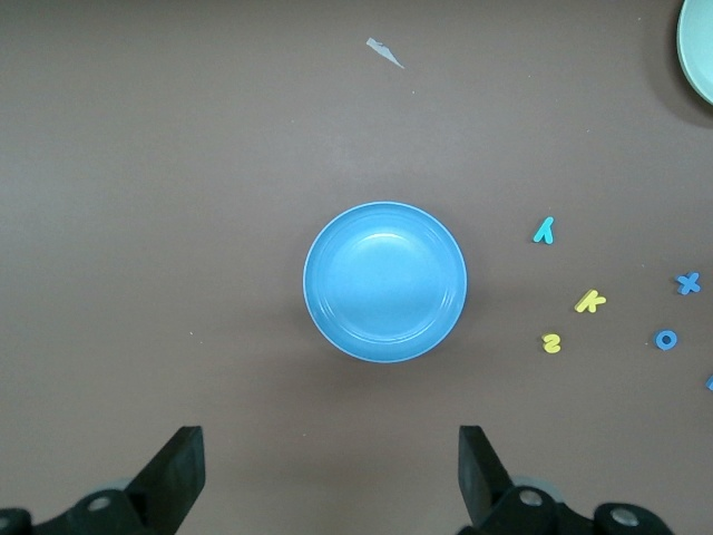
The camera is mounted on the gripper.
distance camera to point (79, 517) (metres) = 0.098
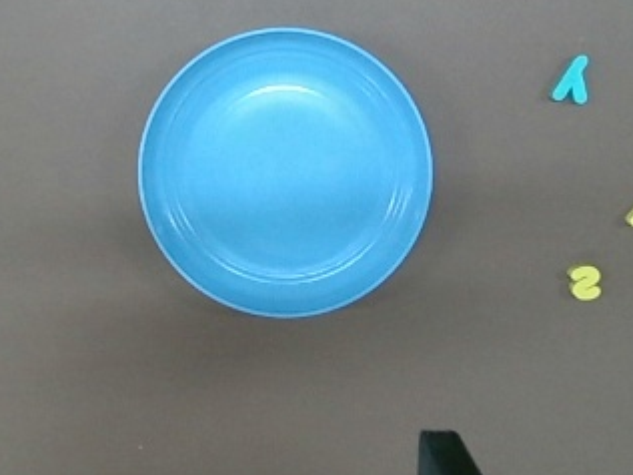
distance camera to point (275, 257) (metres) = 0.554
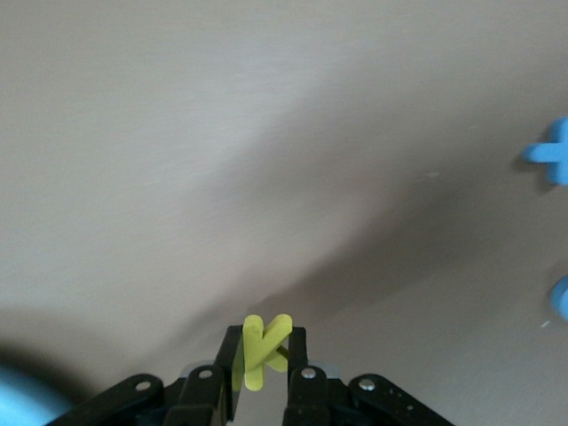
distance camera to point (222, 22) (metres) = 0.155
